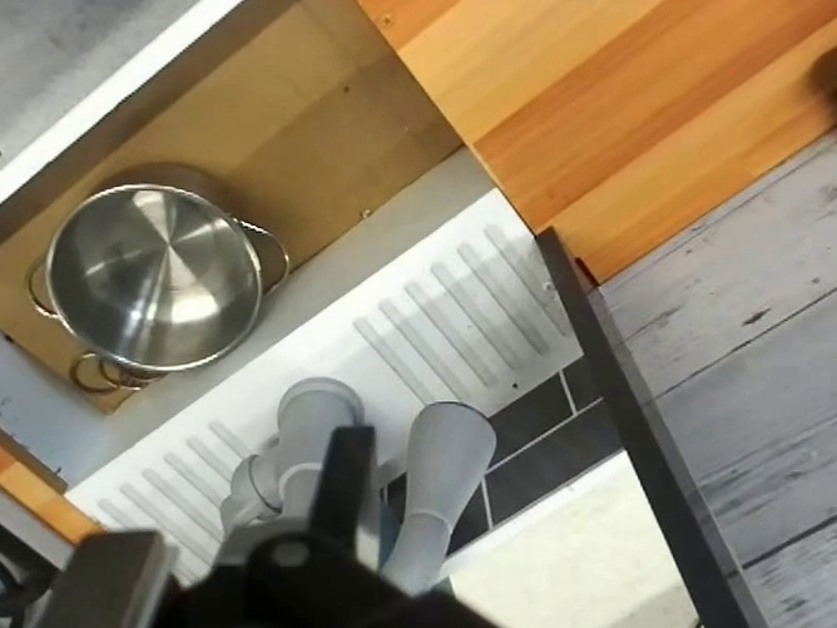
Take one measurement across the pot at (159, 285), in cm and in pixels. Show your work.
Physical size ≈ 11.8 cm
Edge pixels: (74, 209), (221, 357)
Apparent size = √((221 − 74)² + (357 − 209)²) = 209 px
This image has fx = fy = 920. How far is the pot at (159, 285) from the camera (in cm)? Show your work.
Depth = focal length × physical size / apparent size = 920 × 11.8 / 209 = 51.9 cm
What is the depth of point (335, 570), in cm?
11.1
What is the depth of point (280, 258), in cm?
58.3
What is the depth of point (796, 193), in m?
0.46
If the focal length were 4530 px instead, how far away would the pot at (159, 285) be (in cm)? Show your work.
Depth = focal length × physical size / apparent size = 4530 × 11.8 / 209 = 255.8 cm
